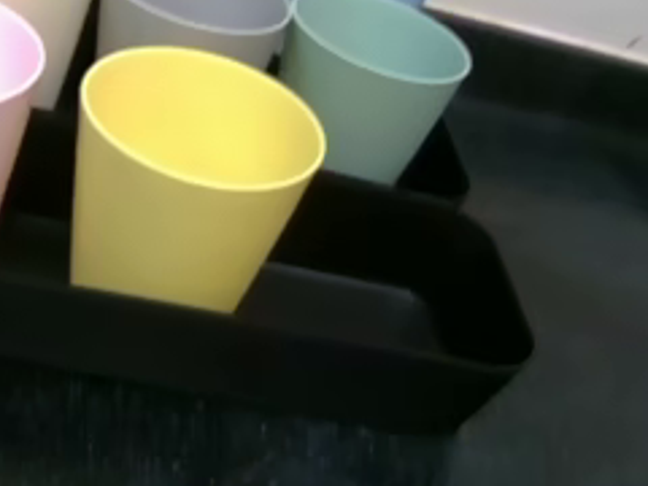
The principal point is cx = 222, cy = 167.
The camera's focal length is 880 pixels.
quick one: x, y, z of the yellow cup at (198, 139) from the camera in centimetres? axes x forward, y left, z up.
(32.9, 0.9, 1.0)
